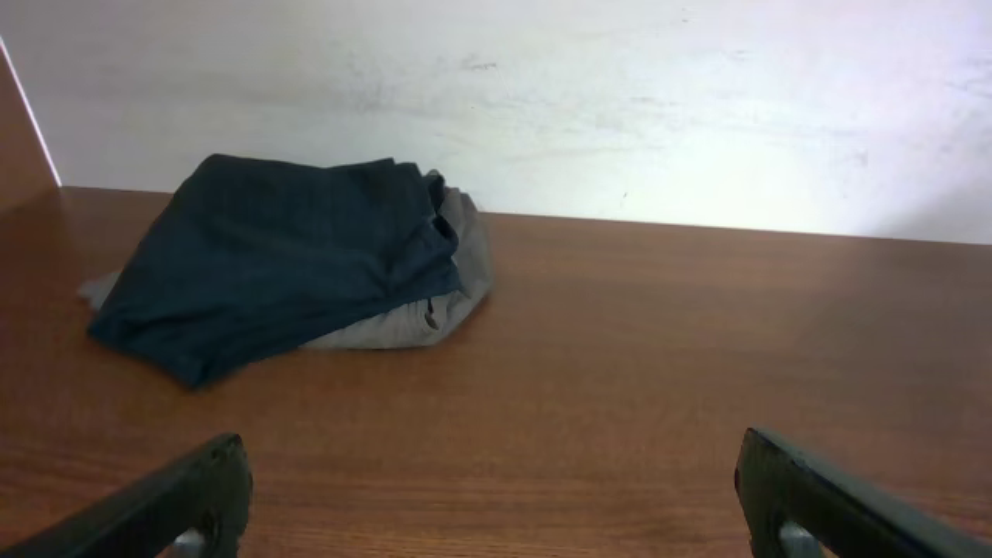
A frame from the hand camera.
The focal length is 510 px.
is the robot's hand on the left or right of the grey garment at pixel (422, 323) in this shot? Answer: right
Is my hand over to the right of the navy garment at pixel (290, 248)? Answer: yes
